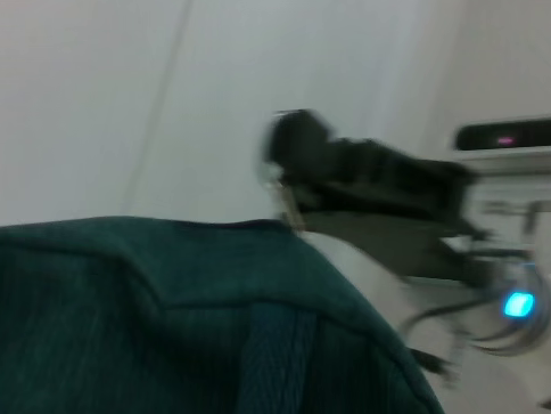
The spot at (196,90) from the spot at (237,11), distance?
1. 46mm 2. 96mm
2
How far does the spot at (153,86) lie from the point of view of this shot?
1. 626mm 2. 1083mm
1
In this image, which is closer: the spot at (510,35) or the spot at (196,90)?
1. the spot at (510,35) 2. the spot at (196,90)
2
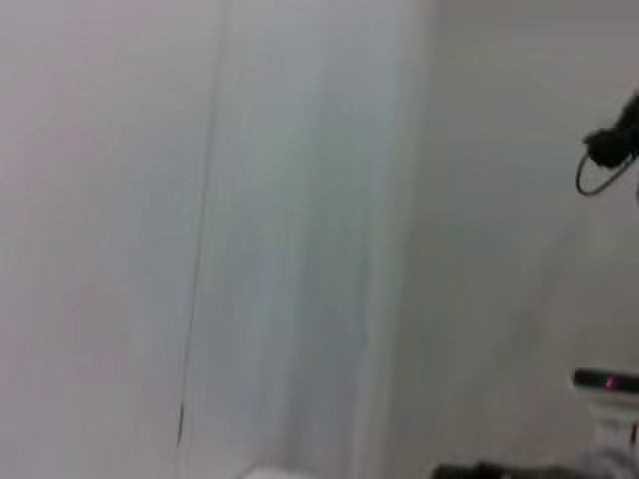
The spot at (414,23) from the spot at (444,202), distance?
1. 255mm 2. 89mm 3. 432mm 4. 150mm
3
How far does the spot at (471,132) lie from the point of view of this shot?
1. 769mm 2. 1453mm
2
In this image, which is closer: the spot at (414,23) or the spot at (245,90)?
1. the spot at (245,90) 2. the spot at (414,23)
1
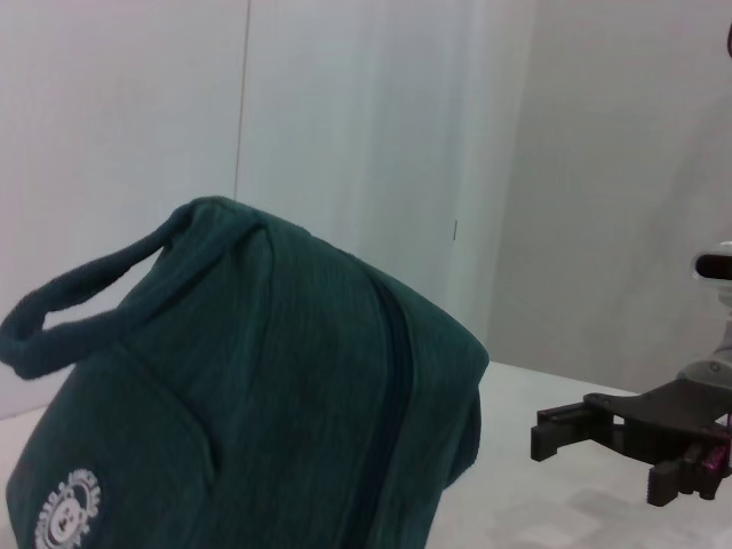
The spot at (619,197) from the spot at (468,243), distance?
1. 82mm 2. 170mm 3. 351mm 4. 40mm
3
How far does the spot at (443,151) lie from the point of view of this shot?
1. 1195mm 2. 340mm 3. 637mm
1
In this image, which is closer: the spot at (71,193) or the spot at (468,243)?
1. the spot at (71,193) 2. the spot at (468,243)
1
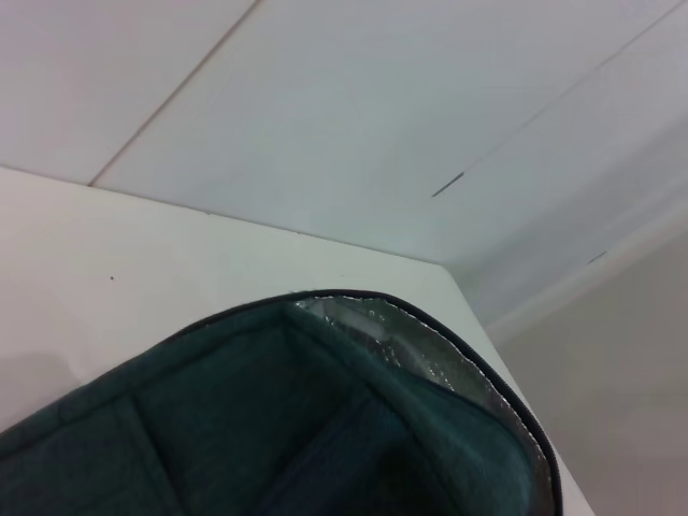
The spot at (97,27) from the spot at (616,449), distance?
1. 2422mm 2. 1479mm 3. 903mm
2
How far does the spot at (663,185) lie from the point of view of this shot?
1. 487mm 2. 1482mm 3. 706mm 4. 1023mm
4
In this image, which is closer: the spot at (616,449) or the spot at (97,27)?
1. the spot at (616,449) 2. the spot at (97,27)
2
